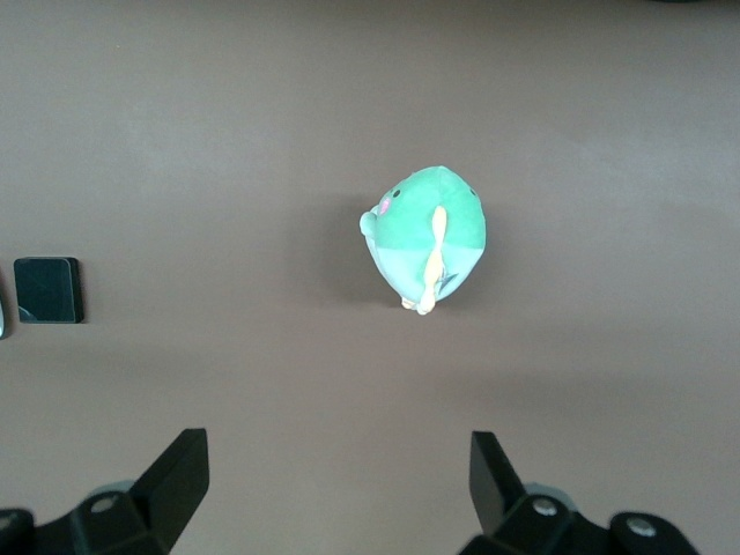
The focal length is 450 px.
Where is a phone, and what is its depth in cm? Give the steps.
Pixel: (47, 289)
Endpoints: (49, 257), (49, 323)
Apparent size = 323 - 257 = 66 px
Real size ≈ 8.5 cm
Distance from the camera = focal length × real size / apparent size = 450 × 8.5 / 66 = 58.0 cm
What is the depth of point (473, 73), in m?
0.536
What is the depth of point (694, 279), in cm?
56.7
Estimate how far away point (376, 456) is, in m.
0.604
